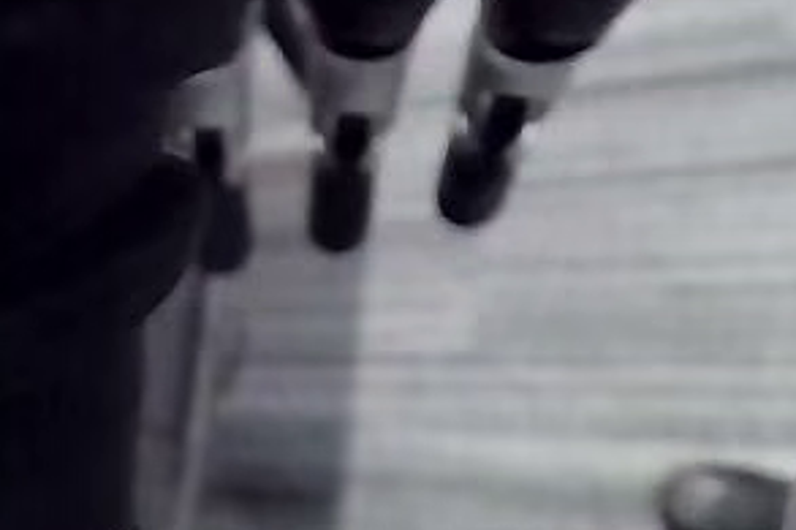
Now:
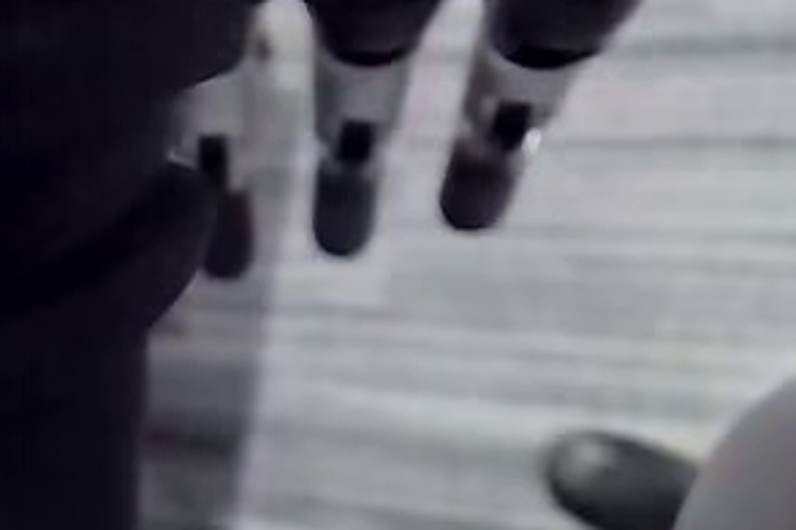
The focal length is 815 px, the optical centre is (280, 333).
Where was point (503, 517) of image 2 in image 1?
out of view
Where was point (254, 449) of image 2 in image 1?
[352, 502]
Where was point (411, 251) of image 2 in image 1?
[495, 292]
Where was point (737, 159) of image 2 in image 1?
out of view
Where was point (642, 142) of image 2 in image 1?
[729, 166]
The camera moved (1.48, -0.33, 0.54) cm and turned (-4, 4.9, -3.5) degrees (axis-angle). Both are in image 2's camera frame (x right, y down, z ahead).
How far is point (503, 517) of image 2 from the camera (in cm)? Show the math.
In image 1: out of view, so can't triangulate
Depth: about 54.8 cm
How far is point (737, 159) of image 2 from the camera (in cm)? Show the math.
In image 1: out of view, so can't triangulate
Depth: about 53.6 cm
